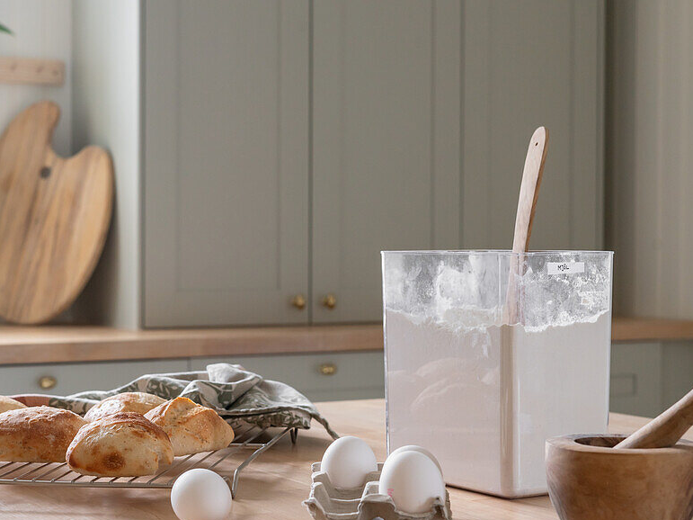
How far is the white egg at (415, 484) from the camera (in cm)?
63.6
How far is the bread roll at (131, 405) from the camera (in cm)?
89.4
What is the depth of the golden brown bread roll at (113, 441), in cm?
74.5
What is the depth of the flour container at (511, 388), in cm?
76.1
